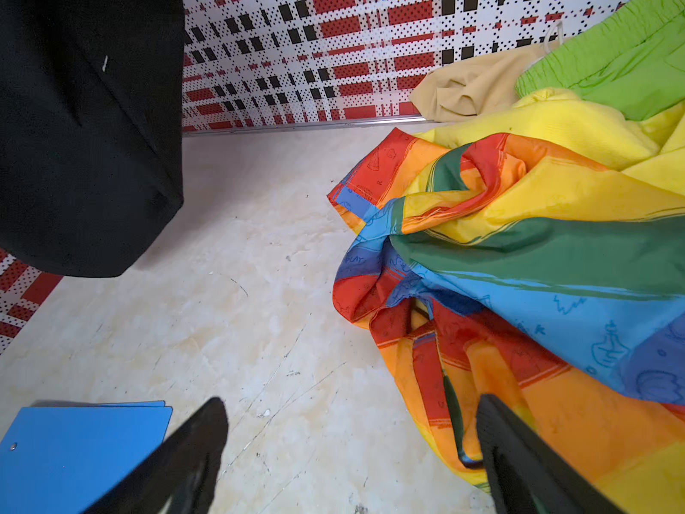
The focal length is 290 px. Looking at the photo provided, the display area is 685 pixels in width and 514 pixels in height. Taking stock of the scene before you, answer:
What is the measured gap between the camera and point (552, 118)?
9.64 inches

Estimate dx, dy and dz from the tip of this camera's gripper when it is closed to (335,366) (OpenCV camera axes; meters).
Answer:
(-0.010, 0.064, 0.227)

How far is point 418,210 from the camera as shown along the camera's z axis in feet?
0.786

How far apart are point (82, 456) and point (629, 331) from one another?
521 mm

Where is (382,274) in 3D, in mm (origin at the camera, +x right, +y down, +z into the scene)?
(49, 19, 343)

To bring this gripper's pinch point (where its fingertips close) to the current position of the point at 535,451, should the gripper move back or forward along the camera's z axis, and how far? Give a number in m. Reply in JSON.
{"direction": "back", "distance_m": 0.028}

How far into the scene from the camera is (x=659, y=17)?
30.7 centimetres

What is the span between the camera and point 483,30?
1.358ft

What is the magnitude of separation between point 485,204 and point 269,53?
1.708 ft

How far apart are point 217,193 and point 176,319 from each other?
0.233 m

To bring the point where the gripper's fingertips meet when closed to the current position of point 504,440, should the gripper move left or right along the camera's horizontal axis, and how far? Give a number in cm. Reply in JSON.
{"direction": "right", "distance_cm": 4.0}

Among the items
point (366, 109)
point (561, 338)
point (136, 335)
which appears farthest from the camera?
point (366, 109)

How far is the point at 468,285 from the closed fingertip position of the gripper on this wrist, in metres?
0.130

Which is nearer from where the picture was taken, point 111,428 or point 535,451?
point 535,451

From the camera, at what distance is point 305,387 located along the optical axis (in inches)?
12.58

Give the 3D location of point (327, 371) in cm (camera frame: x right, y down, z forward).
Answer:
(-1.5, 11.8, 32.2)

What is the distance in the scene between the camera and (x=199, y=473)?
89 mm

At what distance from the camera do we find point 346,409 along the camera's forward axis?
0.297 meters

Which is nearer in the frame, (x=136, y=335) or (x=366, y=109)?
(x=136, y=335)

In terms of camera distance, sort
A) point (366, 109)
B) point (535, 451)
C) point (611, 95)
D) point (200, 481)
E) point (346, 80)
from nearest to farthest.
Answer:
point (535, 451)
point (200, 481)
point (611, 95)
point (346, 80)
point (366, 109)

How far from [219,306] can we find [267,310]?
7.8cm

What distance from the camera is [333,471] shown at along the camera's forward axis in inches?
10.76

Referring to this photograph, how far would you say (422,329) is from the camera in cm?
24.7

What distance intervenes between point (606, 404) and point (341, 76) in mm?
568

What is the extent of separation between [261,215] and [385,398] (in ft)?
1.076

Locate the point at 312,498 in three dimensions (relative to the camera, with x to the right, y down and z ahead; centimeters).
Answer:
(-2.7, 20.6, 26.7)

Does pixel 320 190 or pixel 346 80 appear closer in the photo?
pixel 320 190
